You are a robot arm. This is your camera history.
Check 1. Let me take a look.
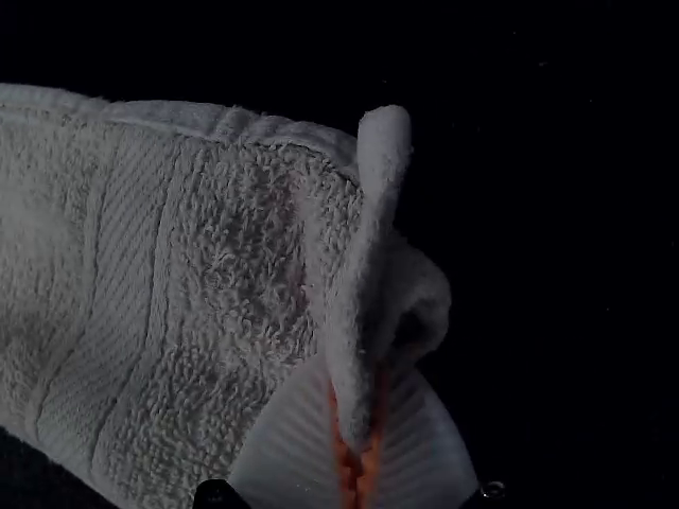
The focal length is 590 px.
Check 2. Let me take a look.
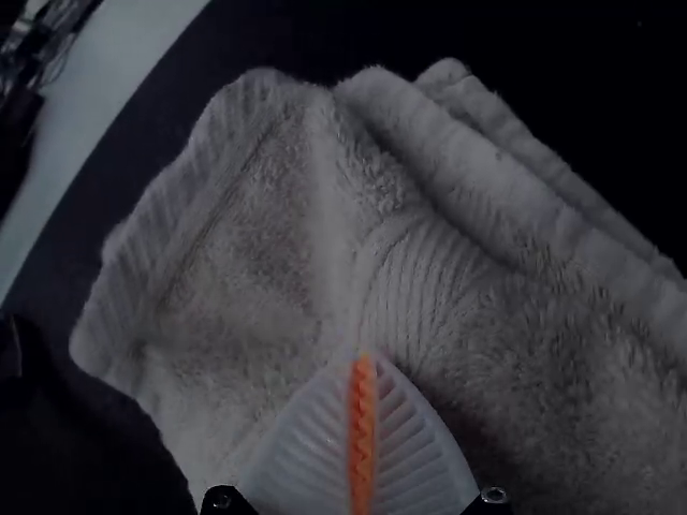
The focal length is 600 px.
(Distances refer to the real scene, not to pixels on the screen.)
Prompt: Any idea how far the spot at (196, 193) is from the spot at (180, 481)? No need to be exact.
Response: ~4 in.

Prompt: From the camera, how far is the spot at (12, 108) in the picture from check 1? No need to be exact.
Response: ~6 in.

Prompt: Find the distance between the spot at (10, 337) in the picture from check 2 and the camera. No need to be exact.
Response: ~13 in.

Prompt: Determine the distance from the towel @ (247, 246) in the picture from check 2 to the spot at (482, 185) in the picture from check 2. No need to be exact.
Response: ~2 in.

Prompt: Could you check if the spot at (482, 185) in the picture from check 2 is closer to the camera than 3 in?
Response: No.

